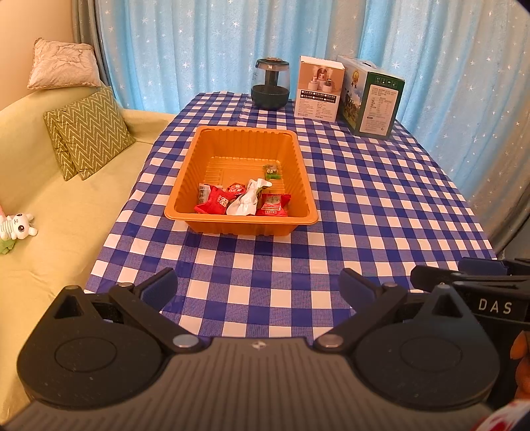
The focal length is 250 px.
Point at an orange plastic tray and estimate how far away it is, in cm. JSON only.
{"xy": [205, 159], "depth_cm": 50.6}
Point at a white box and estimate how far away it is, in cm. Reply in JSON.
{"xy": [319, 89], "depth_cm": 66.5}
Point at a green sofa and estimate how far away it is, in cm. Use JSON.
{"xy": [66, 212], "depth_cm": 81.8}
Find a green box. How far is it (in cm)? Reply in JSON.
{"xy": [372, 99], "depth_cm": 59.0}
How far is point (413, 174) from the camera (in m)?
0.559
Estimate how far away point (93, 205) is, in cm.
86.7
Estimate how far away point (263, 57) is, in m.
0.894
